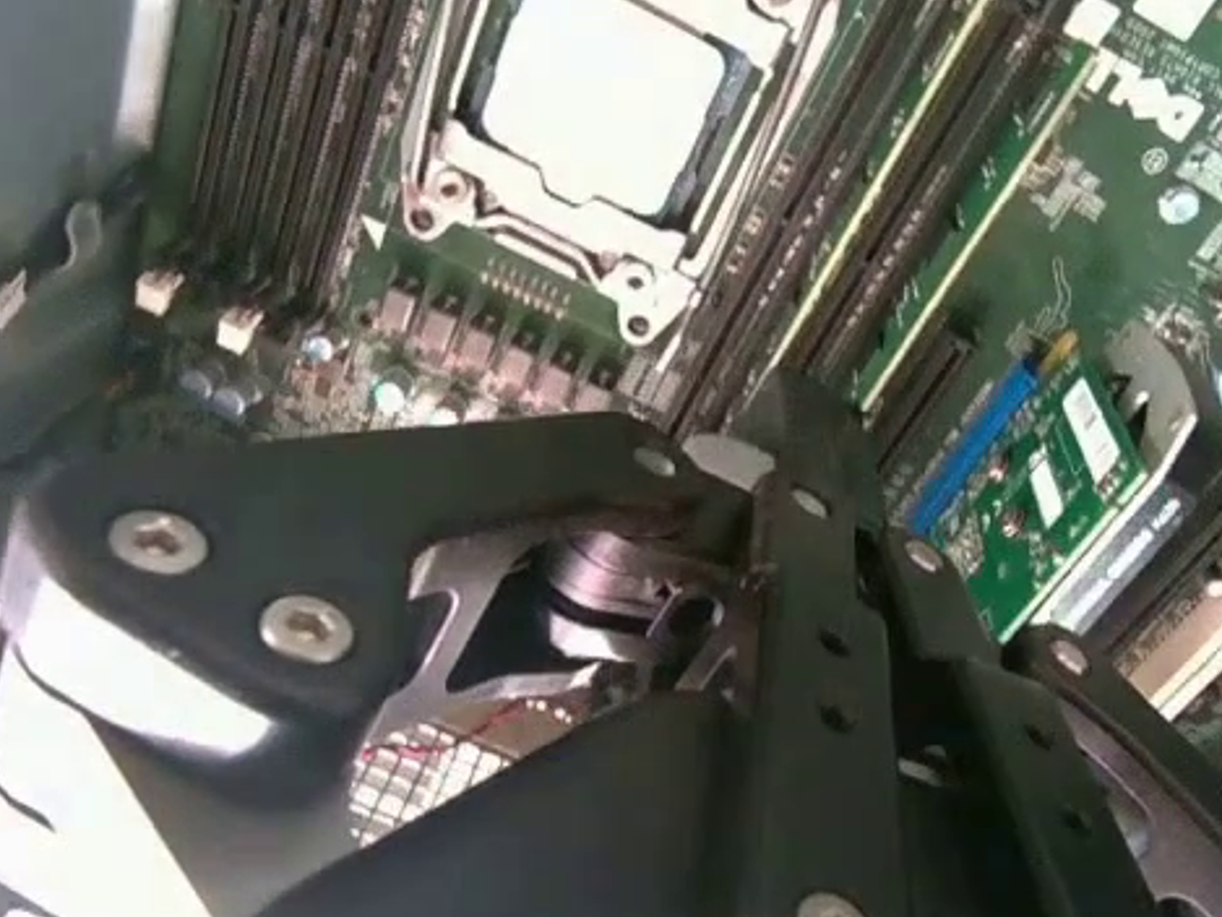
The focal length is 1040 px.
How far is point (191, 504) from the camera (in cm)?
7.9
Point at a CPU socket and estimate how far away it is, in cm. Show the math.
Location: (629, 40)
Endpoints: (428, 56), (783, 138)
Size in pixels = √((783 − 428)² + (138 − 56)²) = 364 px
Real size ≈ 7.8 cm
Distance from the camera = focal length × real size ÷ size in pixels = 1040 × 7.8 ÷ 364 = 22.3 cm
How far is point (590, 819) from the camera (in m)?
0.075
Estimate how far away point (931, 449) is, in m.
0.261
